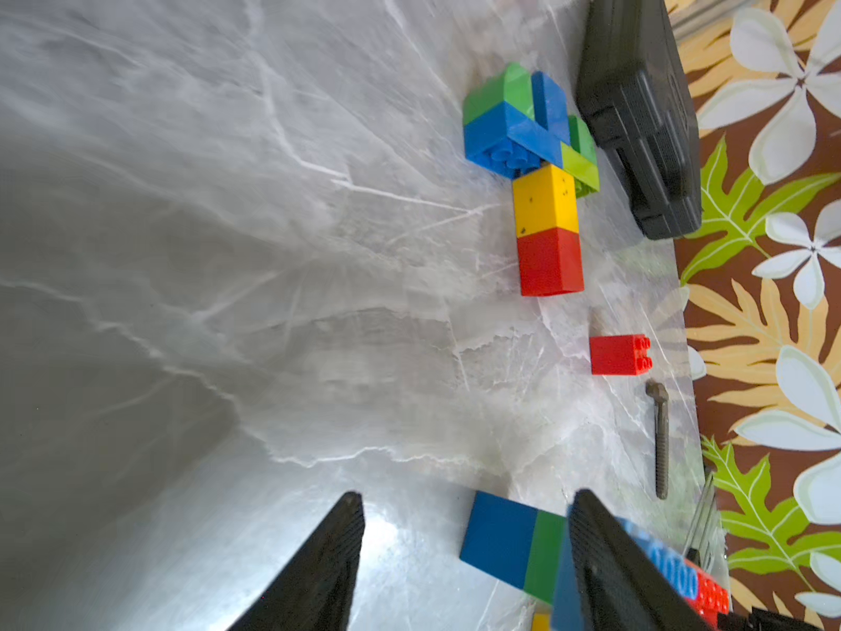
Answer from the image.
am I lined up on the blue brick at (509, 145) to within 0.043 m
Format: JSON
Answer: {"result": false}
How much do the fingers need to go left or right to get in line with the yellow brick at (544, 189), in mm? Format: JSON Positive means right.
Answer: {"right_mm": 51}
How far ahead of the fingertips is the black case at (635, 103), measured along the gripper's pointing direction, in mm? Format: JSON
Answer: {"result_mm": 308}
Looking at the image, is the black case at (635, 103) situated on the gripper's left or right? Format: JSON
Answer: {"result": "right"}
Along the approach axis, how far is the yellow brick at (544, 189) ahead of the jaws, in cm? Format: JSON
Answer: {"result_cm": 17.9}
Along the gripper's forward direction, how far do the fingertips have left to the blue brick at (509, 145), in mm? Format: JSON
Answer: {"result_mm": 168}
